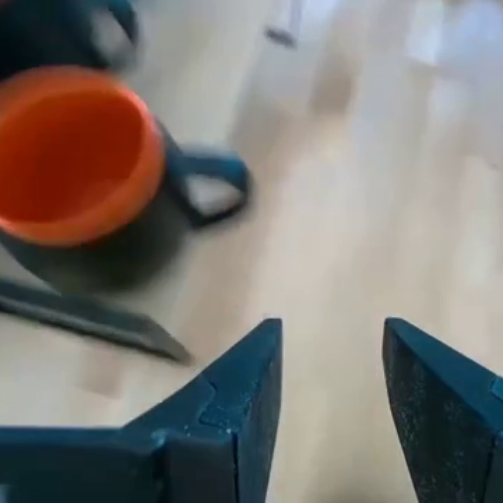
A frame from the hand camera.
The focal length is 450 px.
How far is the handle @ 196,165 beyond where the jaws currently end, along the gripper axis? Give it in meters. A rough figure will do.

Around 0.14 meters to go.

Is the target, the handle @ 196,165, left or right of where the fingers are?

Left, judging by the image.

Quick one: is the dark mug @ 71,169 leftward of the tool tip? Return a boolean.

true

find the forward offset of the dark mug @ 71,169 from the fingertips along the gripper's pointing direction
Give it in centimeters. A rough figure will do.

Around 14 centimeters to go.

